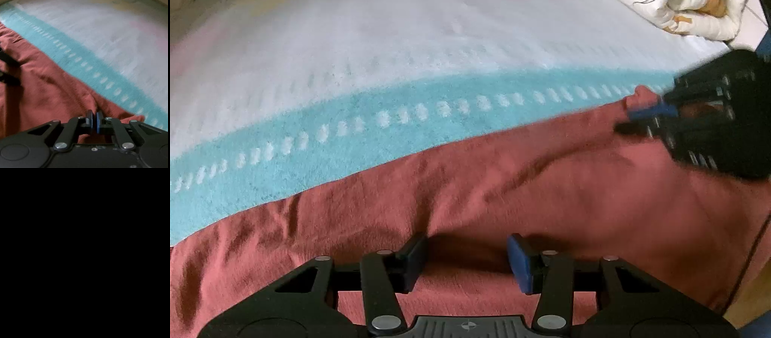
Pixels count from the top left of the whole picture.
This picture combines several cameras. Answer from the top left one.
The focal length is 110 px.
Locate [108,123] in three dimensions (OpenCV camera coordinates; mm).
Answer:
(21, 35, 97)

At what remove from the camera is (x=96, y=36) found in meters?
0.288

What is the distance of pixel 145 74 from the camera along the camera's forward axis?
0.224 meters

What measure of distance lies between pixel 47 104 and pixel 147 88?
0.186 metres

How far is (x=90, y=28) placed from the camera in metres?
0.310

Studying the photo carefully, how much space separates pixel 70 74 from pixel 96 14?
302 mm

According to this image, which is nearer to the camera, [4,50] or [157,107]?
[157,107]

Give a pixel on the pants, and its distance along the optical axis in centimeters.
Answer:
(38,95), 17.1 centimeters

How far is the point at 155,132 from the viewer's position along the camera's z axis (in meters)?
0.063

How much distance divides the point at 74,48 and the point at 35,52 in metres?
0.091

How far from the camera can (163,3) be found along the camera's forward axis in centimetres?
66.3

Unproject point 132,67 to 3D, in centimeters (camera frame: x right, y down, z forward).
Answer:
(10.4, -3.7, 23.3)

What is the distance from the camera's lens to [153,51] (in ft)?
0.904

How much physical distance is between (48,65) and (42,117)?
0.108 meters

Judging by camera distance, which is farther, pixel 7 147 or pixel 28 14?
pixel 28 14

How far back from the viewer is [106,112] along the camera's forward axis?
0.527ft

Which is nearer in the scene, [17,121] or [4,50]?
[17,121]

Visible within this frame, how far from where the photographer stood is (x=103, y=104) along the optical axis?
0.167m
